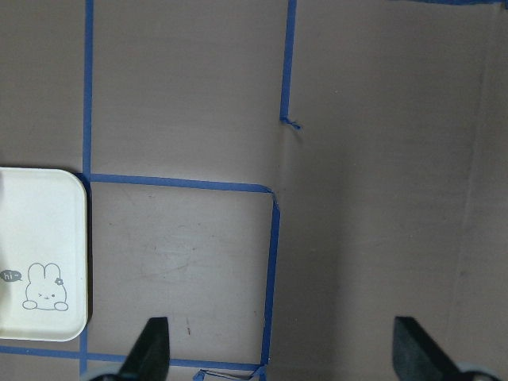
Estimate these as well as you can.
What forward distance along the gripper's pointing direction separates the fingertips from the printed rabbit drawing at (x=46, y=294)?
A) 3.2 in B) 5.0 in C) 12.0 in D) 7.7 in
C
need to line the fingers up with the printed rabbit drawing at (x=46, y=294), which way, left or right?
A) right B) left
B
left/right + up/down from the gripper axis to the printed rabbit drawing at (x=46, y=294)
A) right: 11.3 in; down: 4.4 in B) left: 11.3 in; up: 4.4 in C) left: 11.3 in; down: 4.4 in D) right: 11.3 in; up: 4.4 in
C
